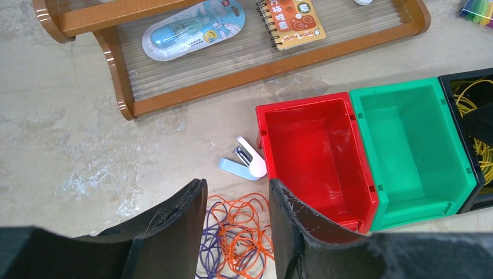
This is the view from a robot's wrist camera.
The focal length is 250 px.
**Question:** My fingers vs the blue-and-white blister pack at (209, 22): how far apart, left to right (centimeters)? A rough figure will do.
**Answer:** 6 cm to the left.

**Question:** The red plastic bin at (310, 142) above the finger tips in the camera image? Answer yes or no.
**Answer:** Yes.

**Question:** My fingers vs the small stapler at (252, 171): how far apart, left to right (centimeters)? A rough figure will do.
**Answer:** 1 cm to the right.

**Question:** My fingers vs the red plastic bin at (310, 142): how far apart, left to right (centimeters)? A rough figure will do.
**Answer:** 10 cm to the right.

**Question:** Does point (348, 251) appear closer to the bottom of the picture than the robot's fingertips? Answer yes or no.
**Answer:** Yes.

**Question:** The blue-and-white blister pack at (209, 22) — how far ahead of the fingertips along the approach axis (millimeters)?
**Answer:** 324 mm.

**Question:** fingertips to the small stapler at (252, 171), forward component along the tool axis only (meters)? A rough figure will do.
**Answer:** 0.12 m.

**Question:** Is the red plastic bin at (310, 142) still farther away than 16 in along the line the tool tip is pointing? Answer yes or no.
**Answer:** No.

